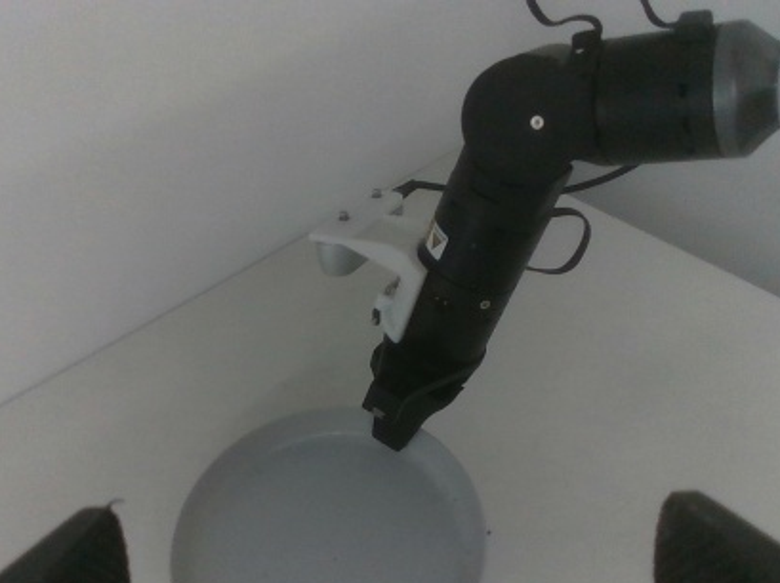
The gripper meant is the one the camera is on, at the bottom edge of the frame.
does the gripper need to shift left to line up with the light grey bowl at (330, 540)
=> yes
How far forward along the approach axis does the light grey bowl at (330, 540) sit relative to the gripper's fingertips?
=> 34.3 centimetres
